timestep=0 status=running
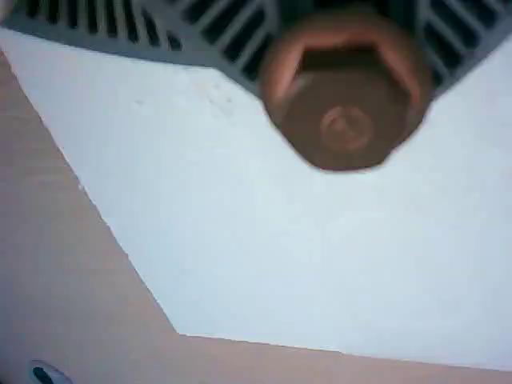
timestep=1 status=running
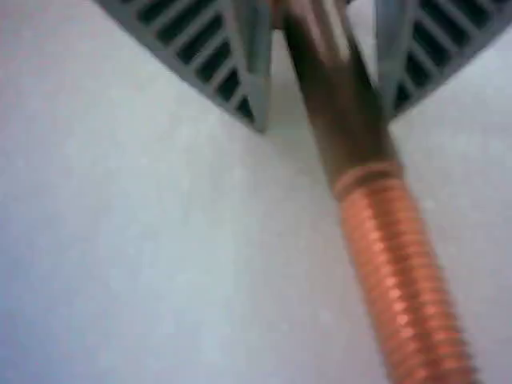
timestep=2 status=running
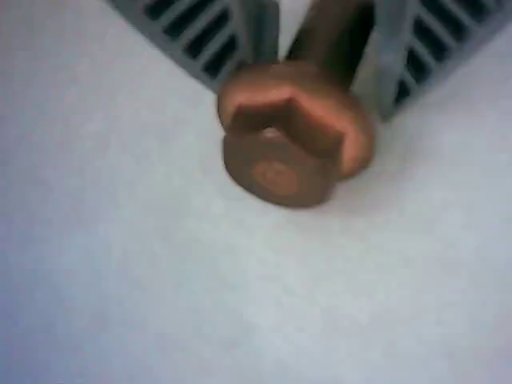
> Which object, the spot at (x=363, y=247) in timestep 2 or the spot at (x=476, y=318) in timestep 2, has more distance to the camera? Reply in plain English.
Between the spot at (x=363, y=247) in timestep 2 and the spot at (x=476, y=318) in timestep 2, the one lying at greater depth is the spot at (x=476, y=318) in timestep 2.
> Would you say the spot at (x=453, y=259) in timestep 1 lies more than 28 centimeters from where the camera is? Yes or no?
No.
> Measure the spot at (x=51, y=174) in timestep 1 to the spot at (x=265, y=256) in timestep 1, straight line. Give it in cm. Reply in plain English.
The spot at (x=265, y=256) in timestep 1 lies at a distance from the spot at (x=51, y=174) in timestep 1 of about 8.8 centimeters.
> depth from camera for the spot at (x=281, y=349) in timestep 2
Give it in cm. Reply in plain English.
Relative to the camera, the spot at (x=281, y=349) in timestep 2 sits at a depth of 17.7 centimeters.
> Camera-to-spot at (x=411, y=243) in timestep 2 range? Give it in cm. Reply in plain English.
Relative to the camera, the spot at (x=411, y=243) in timestep 2 sits at a depth of 16.3 centimeters.
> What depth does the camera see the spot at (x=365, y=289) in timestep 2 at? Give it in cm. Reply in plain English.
The distance between the lens and the spot at (x=365, y=289) in timestep 2 is 17.0 centimeters.
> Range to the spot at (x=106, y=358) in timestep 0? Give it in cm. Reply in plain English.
The range from the camera to the spot at (x=106, y=358) in timestep 0 is 16.4 centimeters.
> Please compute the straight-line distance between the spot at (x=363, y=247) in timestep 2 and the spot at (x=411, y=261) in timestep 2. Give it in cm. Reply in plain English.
From the spot at (x=363, y=247) in timestep 2 to the spot at (x=411, y=261) in timestep 2 it is 2.7 centimeters.
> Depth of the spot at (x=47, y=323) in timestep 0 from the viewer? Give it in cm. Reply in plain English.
Along the camera's viewing axis, the spot at (x=47, y=323) in timestep 0 is 16.1 centimeters out.
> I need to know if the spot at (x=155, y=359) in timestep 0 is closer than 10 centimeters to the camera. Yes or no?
No.
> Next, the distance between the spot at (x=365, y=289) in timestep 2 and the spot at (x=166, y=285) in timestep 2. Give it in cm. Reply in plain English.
The straight-line distance between the spot at (x=365, y=289) in timestep 2 and the spot at (x=166, y=285) in timestep 2 is 9.1 centimeters.
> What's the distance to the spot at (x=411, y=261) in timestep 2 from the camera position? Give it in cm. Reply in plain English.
The range from the camera to the spot at (x=411, y=261) in timestep 2 is 16.7 centimeters.
